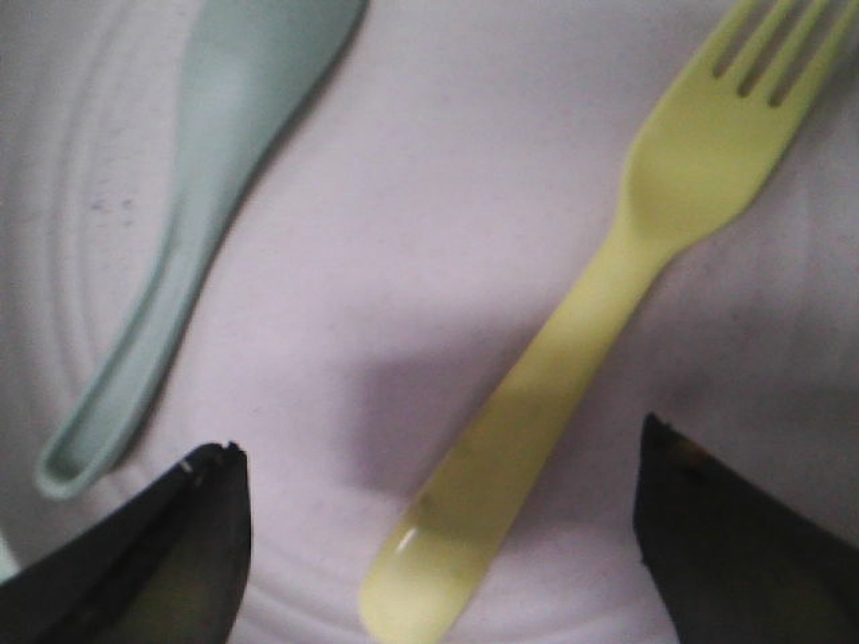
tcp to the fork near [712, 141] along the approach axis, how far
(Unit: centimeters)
About 4.1 centimeters

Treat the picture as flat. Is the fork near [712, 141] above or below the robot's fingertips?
Above

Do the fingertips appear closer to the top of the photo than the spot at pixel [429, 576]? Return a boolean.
True

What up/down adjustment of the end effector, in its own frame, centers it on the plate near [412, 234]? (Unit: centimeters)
Up: 3.2 centimeters

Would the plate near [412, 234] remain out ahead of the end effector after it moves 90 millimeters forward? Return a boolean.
False

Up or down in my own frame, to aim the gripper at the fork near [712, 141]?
Up

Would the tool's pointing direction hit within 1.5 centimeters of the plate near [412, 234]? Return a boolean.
False

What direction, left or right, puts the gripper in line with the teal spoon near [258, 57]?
Left

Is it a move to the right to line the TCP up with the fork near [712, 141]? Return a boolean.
True

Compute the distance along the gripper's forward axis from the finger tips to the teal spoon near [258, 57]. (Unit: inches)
About 2.5 inches

